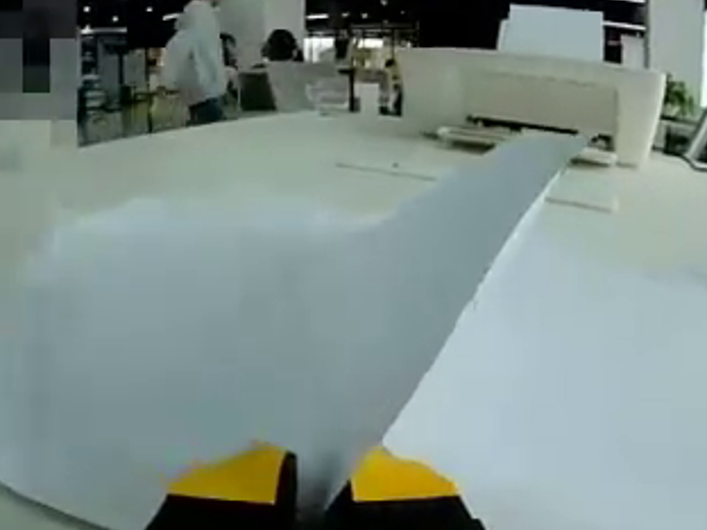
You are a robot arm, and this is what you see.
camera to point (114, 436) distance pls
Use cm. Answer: 12 centimetres
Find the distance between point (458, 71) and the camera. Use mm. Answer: 686 millimetres
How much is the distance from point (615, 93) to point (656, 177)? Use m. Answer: 0.13 metres
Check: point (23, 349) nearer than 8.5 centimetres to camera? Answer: Nope
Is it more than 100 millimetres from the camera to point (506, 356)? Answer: Yep
